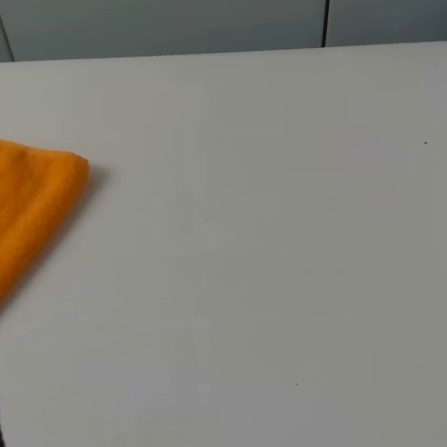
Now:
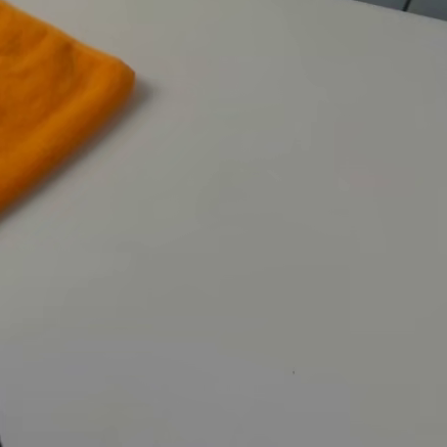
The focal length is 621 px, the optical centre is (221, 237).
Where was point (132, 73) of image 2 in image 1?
[85, 161]
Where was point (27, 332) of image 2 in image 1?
[37, 418]
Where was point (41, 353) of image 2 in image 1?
[54, 433]
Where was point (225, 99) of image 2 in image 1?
[176, 162]
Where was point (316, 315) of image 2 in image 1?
[306, 330]
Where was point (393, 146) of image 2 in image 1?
[340, 163]
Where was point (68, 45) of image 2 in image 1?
[21, 153]
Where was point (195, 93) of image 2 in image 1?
[148, 164]
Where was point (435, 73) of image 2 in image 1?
[361, 90]
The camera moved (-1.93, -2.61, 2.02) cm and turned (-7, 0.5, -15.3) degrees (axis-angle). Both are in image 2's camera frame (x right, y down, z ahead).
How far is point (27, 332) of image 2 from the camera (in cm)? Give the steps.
Same point in image 1: (37, 418)
Lens distortion: small
With the camera's turn undone = (37, 418) rotated by (7, -0.5, 15.3) degrees = (5, 285)
Parallax in y = 285 - 332 = -47 px
Pixels from centre = 285 - 237 = 48 px
Depth = (focal length * move down - pixels from centre * move ahead) / parallax = (621 * (-2.61) - 48 * 2.02) / (-47) = (-1620.81 - 96.96) / (-47) = -1717.77 / (-47) = 36.5 cm
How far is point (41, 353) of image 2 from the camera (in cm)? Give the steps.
Same point in image 1: (54, 433)
Lens distortion: small
With the camera's turn undone = (54, 433) rotated by (7, -0.5, 15.3) degrees = (18, 304)
Parallax in y = 304 - 353 = -49 px
Pixels from centre = 304 - 237 = 67 px
Depth = (focal length * move down - pixels from centre * move ahead) / parallax = (621 * (-2.61) - 67 * 2.02) / (-49) = (-1620.81 - 135.34) / (-49) = -1756.15 / (-49) = 35.8 cm
